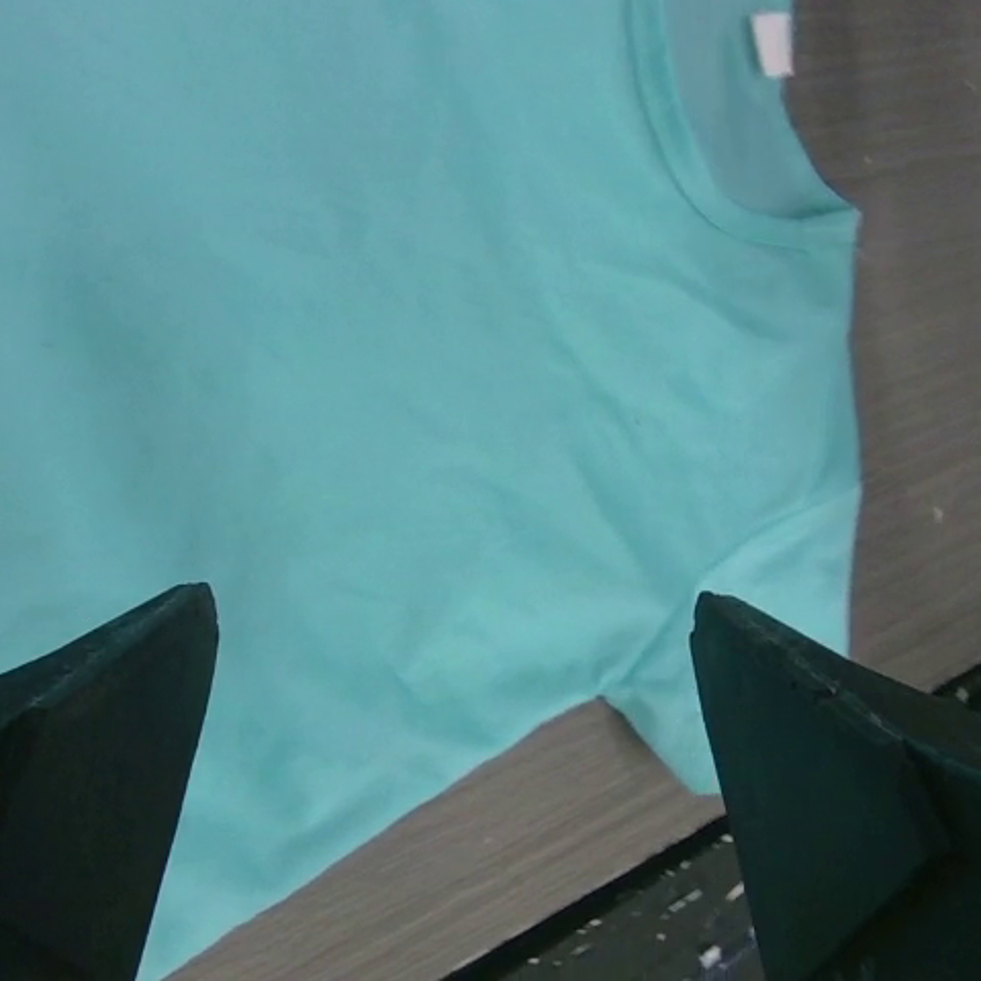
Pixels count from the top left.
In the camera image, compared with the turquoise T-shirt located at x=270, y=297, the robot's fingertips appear lower.
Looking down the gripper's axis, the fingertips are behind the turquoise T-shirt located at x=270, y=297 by 169mm.
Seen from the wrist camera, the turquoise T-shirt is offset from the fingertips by 64mm to the left.
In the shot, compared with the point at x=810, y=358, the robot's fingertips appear lower.
